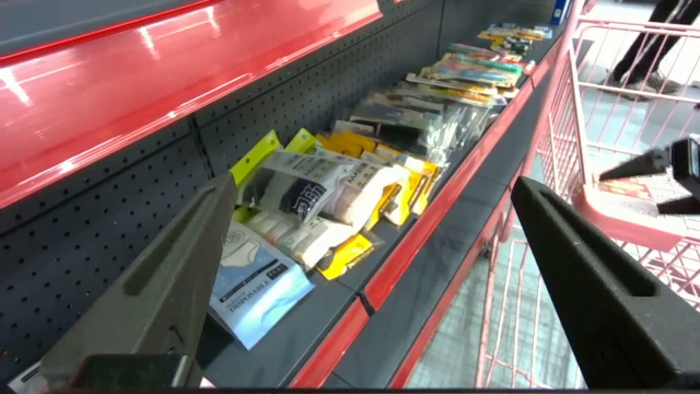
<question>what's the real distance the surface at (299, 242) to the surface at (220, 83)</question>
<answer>37.0 centimeters or so.</answer>
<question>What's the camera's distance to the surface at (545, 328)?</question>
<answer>The camera is 100.6 centimeters from the surface at (545, 328).</answer>
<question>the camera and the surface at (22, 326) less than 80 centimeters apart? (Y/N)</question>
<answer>Y.</answer>
